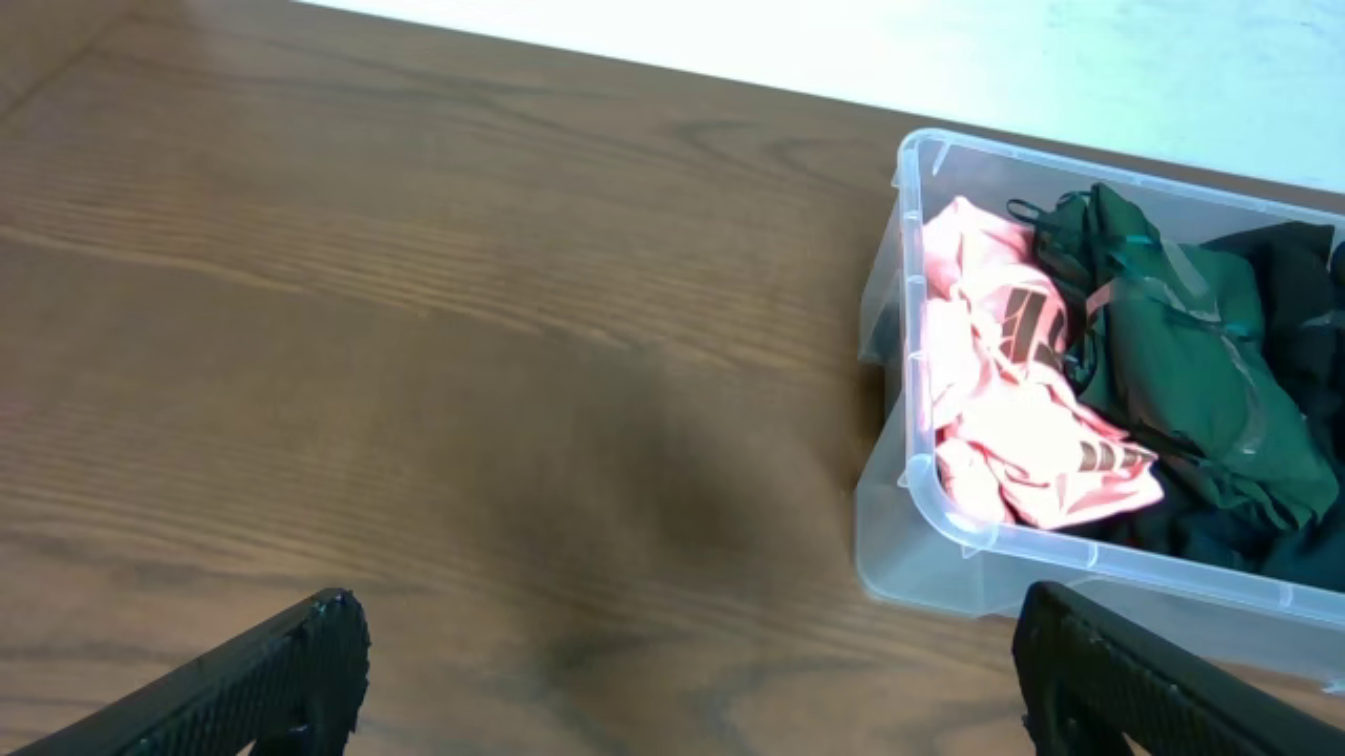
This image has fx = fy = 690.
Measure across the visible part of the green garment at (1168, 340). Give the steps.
Real span ≈ 17.4 cm
Edges: (1108, 188), (1234, 507)
Apparent span = √((1234 − 1108)² + (507 − 188)²) = 343 px
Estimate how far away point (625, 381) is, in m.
0.45
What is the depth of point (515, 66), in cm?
64.0
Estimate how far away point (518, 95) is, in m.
0.62
